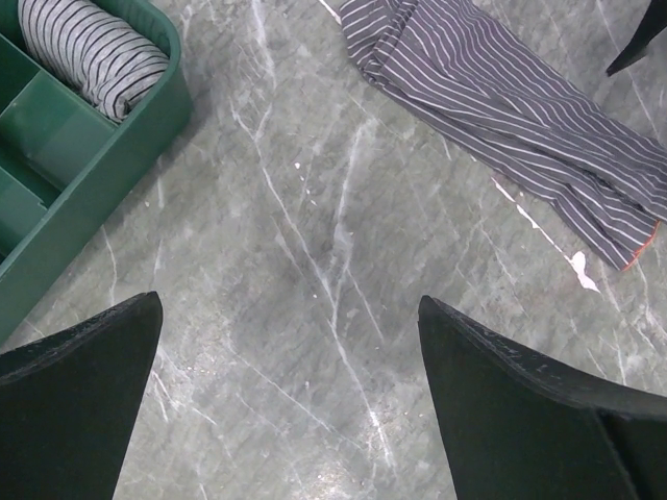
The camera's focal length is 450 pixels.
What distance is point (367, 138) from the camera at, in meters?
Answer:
Its depth is about 0.335 meters.
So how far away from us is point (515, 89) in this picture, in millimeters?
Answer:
Approximately 331 millimeters.
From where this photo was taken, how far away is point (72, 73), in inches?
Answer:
Around 10.5 inches.
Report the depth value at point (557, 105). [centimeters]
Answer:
Roughly 33.4 centimeters.
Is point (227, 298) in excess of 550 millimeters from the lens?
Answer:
No.
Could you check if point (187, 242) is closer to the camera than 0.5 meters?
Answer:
Yes.
